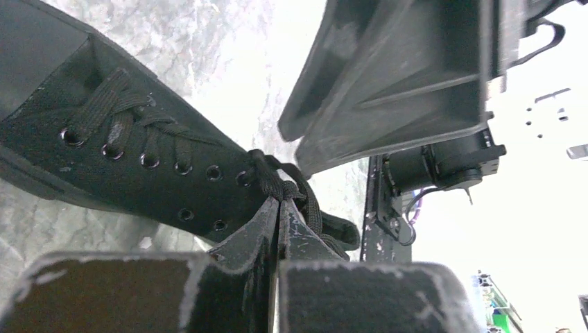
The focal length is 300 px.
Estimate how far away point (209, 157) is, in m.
0.157
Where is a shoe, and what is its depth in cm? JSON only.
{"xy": [111, 147], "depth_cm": 13.5}
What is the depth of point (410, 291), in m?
0.032
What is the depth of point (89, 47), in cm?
14.2
